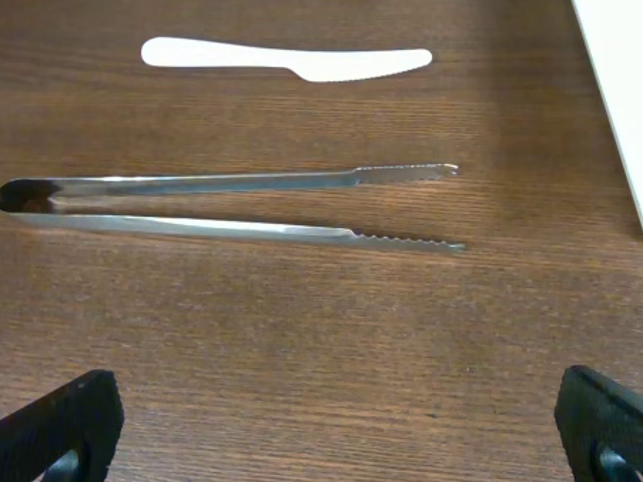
| tool tip to the pale plastic knife at column 167, row 52 (centimeters) | 26.3 |
